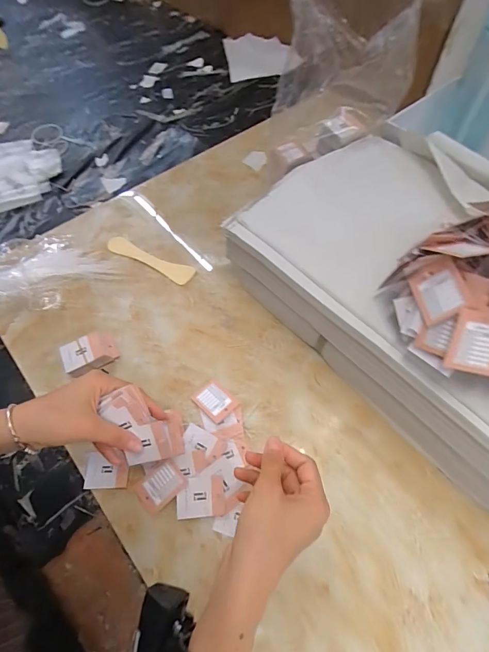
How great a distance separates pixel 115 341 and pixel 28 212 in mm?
345

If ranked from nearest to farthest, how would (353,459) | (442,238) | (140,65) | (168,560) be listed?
(442,238), (168,560), (353,459), (140,65)

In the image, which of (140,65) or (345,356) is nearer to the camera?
(345,356)

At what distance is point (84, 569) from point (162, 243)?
438mm

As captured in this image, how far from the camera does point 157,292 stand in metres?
0.527

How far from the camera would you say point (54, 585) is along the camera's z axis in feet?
1.154

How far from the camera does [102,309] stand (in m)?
0.503

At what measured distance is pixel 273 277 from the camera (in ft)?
1.417

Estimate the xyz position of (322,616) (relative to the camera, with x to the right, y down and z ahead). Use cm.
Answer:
(7.3, 27.1, 33.4)

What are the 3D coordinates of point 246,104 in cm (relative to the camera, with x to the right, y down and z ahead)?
(0.5, -49.1, 79.3)

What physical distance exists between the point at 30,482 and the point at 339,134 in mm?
591

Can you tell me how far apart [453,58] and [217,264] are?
0.535m

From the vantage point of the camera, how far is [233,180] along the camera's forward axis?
65.3 cm

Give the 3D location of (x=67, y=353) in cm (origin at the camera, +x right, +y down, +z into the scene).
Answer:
(-22.4, 3.4, 45.2)

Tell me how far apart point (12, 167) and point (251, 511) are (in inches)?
28.66

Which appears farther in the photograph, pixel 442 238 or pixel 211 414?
pixel 211 414

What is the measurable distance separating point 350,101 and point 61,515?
634 mm

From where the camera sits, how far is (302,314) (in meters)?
0.439

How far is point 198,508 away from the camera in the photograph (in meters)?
0.376

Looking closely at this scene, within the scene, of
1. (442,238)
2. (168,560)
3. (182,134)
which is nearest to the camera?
(442,238)

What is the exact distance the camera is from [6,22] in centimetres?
120.8

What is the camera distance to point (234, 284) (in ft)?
1.728

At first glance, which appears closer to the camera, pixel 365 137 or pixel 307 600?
pixel 307 600
